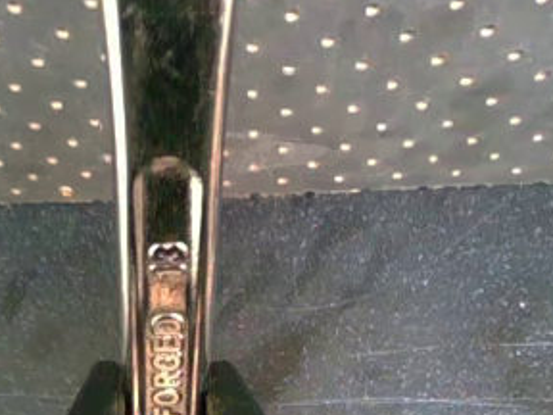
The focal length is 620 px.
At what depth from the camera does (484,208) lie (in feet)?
1.01

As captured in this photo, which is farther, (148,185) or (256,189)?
(256,189)

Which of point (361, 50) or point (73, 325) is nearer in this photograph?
point (361, 50)

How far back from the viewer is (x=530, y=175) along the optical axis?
0.31 meters

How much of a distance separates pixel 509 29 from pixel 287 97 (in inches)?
3.05

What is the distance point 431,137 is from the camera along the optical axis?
0.28 m

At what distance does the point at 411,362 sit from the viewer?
0.920 ft

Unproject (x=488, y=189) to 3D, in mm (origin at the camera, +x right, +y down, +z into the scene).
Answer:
(95, -9, 313)

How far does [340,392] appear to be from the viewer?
0.900ft

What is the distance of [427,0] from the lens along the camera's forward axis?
20.8 centimetres

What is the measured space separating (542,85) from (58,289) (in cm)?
22.0

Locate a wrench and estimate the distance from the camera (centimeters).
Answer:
(166, 116), 6.3 centimeters

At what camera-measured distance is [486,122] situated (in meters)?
0.27

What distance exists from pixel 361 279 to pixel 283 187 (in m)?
0.06

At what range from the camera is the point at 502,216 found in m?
0.31

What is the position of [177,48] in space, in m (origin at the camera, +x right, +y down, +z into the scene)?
(-0.010, -0.016, 0.060)

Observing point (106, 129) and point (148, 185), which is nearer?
point (148, 185)

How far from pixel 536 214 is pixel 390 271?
0.07 meters
